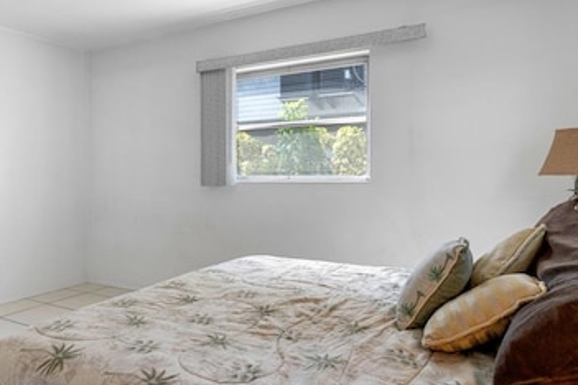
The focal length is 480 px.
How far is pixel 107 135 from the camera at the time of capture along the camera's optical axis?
479cm

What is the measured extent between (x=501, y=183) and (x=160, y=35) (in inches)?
123

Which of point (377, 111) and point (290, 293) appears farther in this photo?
point (377, 111)

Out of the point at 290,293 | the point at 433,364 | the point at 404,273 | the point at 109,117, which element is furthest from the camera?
the point at 109,117

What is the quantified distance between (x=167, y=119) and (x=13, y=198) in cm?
162

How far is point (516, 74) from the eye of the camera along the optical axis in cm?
332

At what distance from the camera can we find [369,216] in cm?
370

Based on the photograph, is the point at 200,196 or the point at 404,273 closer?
the point at 404,273

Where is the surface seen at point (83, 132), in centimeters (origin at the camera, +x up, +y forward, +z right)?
(64, 484, -219)

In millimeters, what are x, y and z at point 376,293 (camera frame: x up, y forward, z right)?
(-440, 2238, 363)

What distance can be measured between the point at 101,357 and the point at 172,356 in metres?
0.21

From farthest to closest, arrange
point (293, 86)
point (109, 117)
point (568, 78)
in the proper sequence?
point (109, 117), point (293, 86), point (568, 78)

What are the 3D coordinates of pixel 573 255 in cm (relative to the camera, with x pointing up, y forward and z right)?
(-18, 155, 79)

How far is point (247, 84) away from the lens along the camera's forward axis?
13.9ft

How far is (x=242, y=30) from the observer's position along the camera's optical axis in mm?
4094

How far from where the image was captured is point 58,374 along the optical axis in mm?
1345

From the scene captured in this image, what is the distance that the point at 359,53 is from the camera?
12.3 ft

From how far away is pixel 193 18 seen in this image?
4.07m

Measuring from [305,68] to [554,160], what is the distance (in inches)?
75.5

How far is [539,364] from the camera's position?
46.0 inches

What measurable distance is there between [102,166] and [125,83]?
0.92 m

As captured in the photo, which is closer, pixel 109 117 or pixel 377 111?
pixel 377 111

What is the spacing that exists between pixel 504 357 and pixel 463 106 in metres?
2.51
